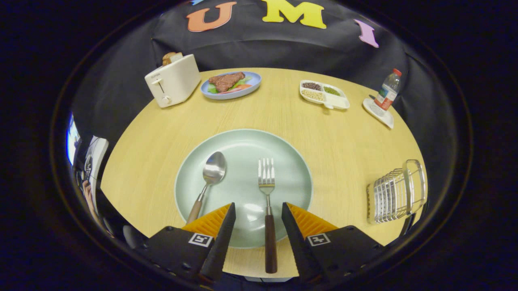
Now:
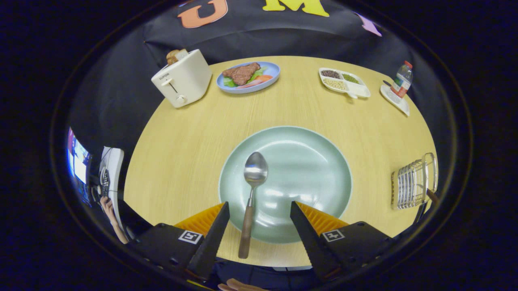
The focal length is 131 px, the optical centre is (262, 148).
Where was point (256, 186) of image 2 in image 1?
[211, 183]
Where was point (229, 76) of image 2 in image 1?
[214, 82]
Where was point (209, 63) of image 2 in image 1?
[200, 69]
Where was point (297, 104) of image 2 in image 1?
[269, 112]
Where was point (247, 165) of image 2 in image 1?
[207, 163]
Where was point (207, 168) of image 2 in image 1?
[174, 164]
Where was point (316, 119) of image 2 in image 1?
[285, 126]
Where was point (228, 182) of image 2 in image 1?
[185, 177]
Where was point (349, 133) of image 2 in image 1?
[318, 142]
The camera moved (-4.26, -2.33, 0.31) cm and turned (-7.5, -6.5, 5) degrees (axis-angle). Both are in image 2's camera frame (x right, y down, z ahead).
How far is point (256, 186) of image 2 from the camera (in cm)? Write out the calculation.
Same point in image 1: (211, 183)
Lens distortion: too large to triangulate
Estimated depth ≈ 19.9 cm
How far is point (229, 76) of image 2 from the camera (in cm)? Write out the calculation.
Same point in image 1: (214, 82)
Lens distortion: too large to triangulate
Estimated depth ≈ 34.5 cm
